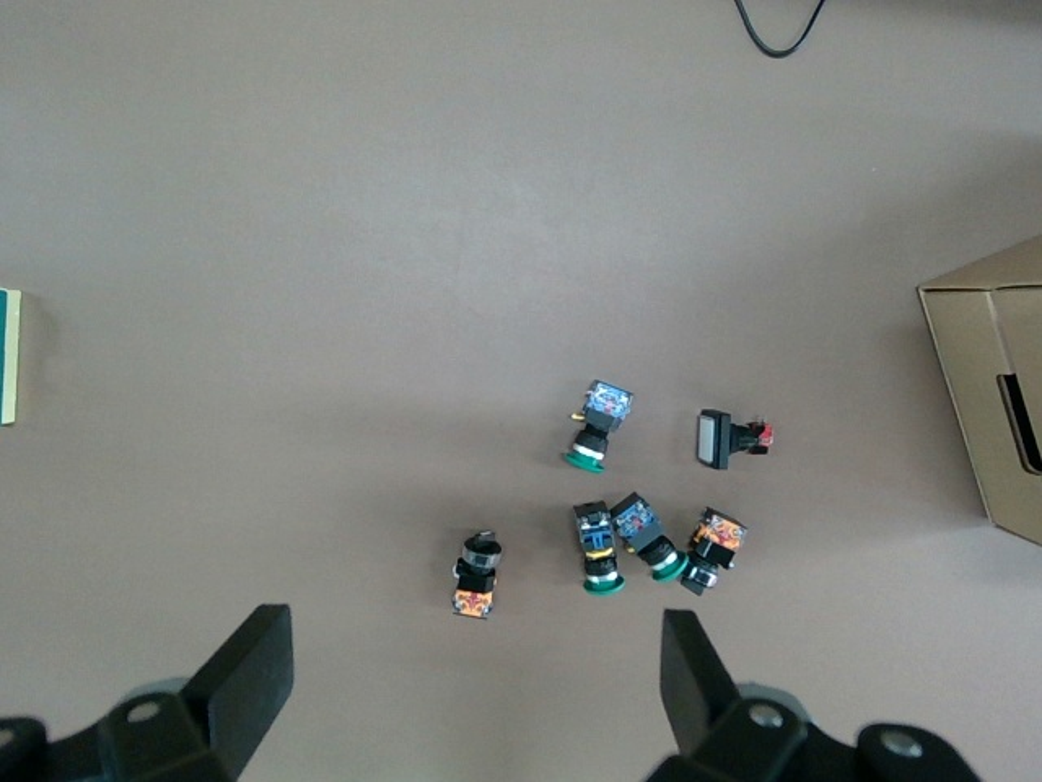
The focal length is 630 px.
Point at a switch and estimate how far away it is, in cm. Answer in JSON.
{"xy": [8, 355], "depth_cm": 54.5}
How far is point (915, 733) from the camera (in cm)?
9.7
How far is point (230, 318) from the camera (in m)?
0.56
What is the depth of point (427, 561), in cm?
59.1
